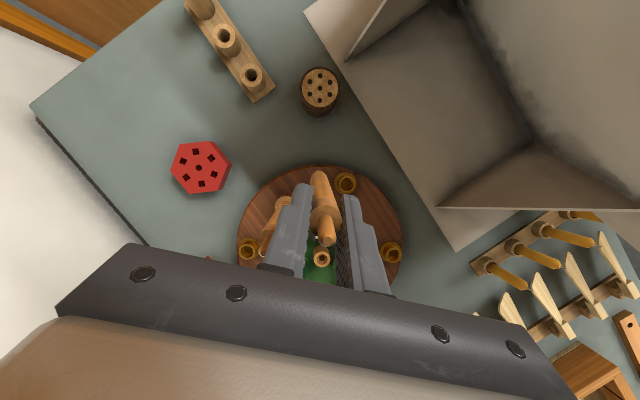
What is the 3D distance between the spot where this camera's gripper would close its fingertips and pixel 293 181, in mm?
202

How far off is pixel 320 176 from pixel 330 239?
12.6 centimetres

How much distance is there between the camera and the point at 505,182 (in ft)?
1.045

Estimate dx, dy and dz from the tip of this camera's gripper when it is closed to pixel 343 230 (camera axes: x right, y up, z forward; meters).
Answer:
(0.009, -0.013, -0.033)

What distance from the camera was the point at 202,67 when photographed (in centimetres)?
34.0

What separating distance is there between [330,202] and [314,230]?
0.058ft

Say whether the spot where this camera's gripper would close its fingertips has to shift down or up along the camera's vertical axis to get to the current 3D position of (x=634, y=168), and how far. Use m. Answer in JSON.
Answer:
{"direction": "up", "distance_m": 0.024}

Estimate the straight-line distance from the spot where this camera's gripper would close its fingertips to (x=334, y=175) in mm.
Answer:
202

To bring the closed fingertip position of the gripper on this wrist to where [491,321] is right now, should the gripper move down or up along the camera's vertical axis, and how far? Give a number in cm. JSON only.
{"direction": "down", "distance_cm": 3.2}

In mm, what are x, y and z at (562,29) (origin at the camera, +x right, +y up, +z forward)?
(159, 112, 161)

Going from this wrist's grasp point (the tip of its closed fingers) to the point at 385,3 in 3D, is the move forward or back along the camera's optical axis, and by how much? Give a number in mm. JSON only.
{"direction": "forward", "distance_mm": 90}

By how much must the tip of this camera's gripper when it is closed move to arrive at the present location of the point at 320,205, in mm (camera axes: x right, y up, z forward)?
(-2, -1, -26)

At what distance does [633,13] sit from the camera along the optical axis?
0.107 metres

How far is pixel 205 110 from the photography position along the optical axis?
34.8 centimetres

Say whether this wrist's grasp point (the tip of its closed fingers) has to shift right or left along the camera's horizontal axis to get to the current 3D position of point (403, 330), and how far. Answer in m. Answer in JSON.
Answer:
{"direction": "right", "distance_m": 0.017}

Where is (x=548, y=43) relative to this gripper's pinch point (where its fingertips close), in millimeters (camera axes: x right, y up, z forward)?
(171, 121, 35)

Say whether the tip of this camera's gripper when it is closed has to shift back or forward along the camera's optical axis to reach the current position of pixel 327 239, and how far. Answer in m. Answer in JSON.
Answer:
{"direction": "back", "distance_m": 0.049}

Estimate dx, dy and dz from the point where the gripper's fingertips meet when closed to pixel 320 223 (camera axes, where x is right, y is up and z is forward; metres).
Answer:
(-0.002, -0.009, -0.036)

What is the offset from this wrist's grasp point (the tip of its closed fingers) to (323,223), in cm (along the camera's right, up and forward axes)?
(-0.1, -0.9, -3.8)
